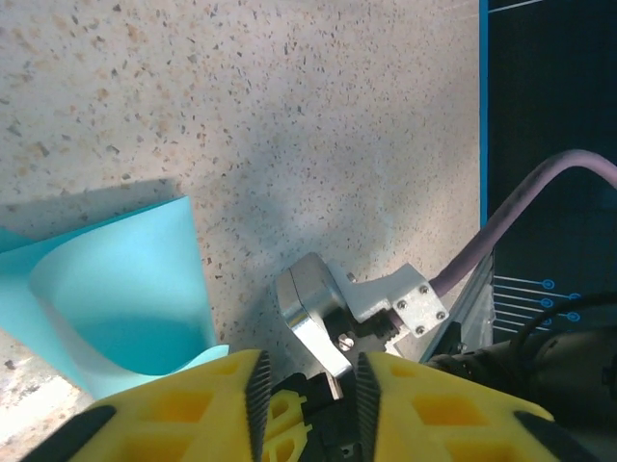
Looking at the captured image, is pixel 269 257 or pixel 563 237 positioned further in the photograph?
pixel 563 237

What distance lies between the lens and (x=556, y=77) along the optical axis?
1.679 feet

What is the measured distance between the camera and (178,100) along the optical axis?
15.4cm

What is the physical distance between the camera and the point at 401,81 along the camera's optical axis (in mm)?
316

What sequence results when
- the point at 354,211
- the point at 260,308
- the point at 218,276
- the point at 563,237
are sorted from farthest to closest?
the point at 563,237, the point at 354,211, the point at 260,308, the point at 218,276

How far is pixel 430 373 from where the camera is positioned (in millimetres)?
76

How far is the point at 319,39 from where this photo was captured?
224mm

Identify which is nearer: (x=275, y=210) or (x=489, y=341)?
(x=275, y=210)

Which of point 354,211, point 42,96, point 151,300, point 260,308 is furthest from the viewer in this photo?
point 354,211

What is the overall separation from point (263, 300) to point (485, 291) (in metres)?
0.54

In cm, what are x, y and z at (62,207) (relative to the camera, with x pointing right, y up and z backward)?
(-8.2, 0.8, -12.4)

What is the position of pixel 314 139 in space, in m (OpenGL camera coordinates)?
(0.004, 0.056, -0.228)

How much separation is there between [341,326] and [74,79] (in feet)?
0.41

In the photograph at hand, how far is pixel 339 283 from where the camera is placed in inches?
5.98

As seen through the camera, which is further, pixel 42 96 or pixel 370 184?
pixel 370 184

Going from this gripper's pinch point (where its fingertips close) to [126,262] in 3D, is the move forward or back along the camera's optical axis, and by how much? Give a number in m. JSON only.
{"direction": "forward", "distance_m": 0.050}

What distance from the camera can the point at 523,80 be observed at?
0.54 meters

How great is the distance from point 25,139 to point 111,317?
67mm

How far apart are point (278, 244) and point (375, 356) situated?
0.13m

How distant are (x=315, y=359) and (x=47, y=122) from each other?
201 millimetres

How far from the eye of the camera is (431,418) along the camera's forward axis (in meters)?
0.07

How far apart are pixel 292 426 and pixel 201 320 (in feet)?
0.21

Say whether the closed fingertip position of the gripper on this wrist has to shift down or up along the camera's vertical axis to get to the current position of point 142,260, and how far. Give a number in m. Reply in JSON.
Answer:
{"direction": "up", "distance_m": 0.022}

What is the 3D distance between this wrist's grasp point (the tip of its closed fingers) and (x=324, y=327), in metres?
0.05

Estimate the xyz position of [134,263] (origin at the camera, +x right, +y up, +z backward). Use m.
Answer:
(-0.068, -0.013, -0.146)

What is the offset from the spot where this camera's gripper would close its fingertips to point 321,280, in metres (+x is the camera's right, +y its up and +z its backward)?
(0.004, 0.014, -0.057)

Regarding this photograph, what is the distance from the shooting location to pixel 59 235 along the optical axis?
124 mm
